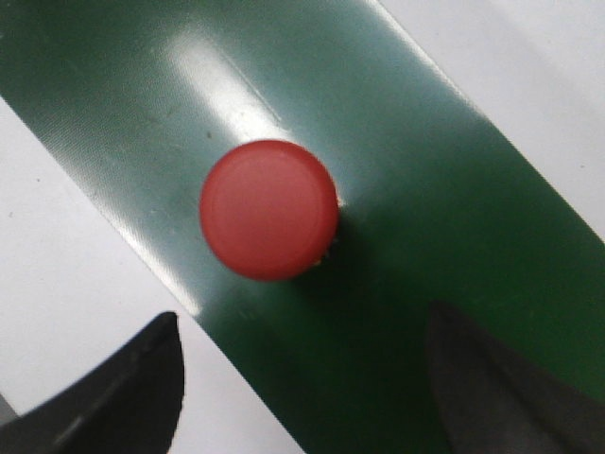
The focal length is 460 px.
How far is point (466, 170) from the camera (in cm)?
19.3
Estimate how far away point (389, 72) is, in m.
0.197
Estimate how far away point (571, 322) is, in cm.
19.0
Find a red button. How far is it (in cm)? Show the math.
Pixel: (267, 200)
Edge pixels: (260, 141), (277, 279)
Size in pixels = √((277 − 260)² + (279 − 141)²) = 139 px
Actual size ≈ 3.2 cm
Distance = focal length × actual size / size in pixels = 460 × 3.2 / 139 = 10.6 cm
